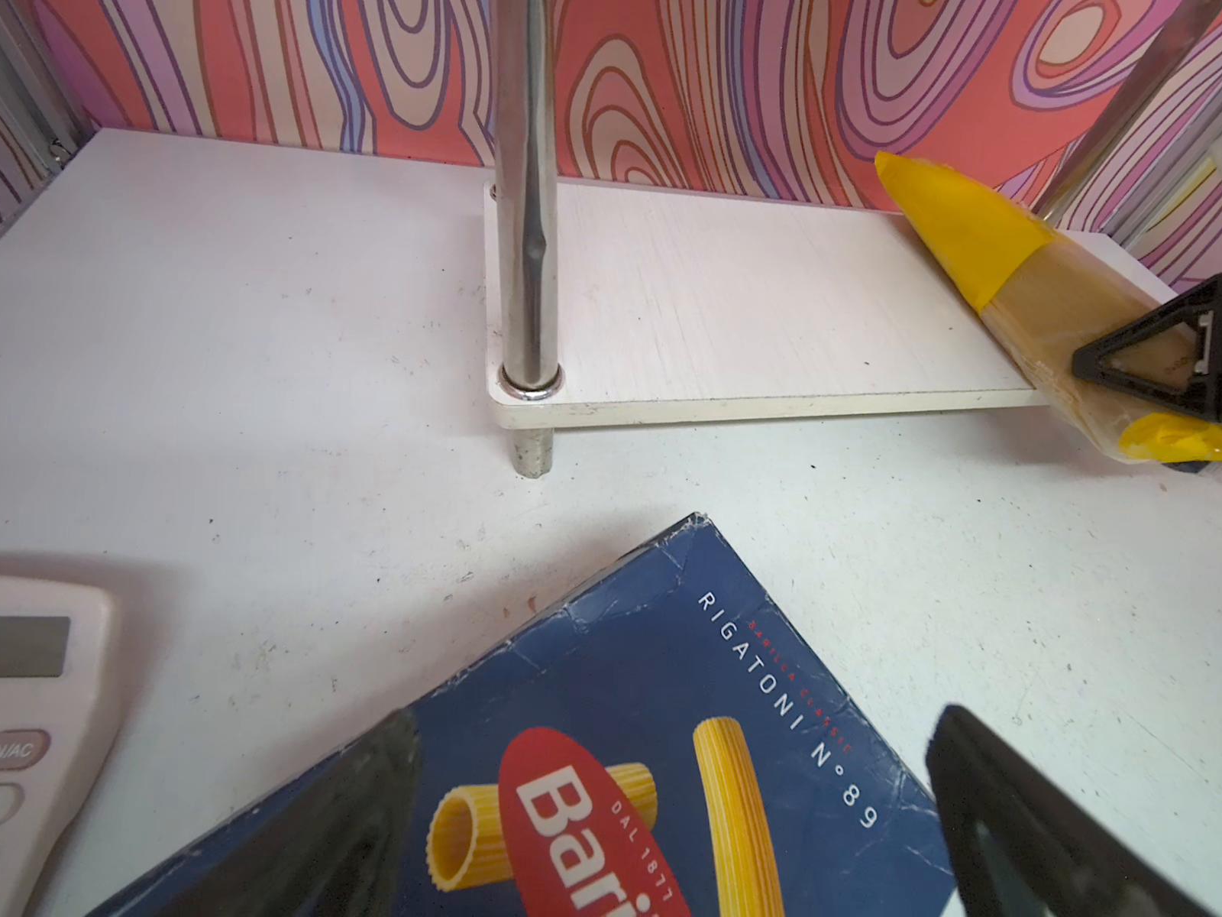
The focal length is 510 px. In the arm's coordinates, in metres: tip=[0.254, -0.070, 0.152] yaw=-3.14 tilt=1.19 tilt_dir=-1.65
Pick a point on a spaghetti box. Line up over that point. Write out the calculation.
Spaghetti box: pixel (648, 762)
Spot straight below the gripper: (613, 814)
Gap right in the picture ≈ 0.010 m
Gap up in the picture ≈ 0.013 m
Picture right, in the arm's axes = (cos(yaw), sin(yaw)) = (cos(-3.14), sin(-3.14)) = (-1.000, -0.002)
Picture up, in the arm's axes = (-sin(yaw), cos(yaw)) = (0.002, -1.000)
Move = gap right · picture right + gap up · picture up = 0.010 · (-1.000, -0.002) + 0.013 · (0.002, -1.000) = (-0.010, -0.013) m
Goal = tip + move = (0.254, -0.070) + (-0.010, -0.013) = (0.244, -0.083) m
Distance to move = √((-0.010)² + (-0.013)²) = 0.016 m
Already lined up (within 0.02 m)? 0.016 < 0.02, so yes
